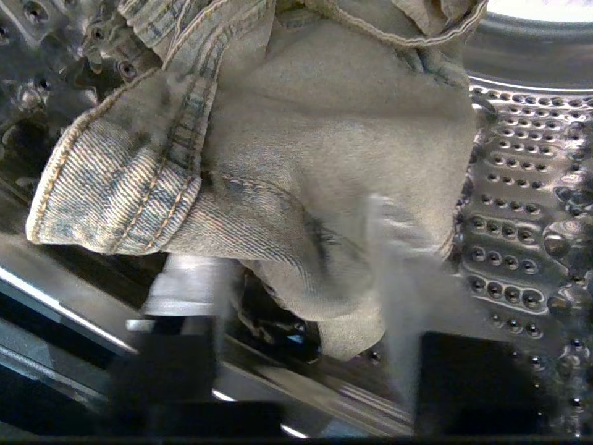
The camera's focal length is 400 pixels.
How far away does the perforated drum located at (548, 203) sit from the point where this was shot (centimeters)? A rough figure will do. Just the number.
31
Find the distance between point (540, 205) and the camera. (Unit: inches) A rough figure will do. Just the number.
12
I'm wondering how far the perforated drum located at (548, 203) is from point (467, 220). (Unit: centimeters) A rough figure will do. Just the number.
6
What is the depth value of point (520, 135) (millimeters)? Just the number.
353
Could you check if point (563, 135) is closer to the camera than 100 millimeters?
No
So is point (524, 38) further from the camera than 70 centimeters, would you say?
No
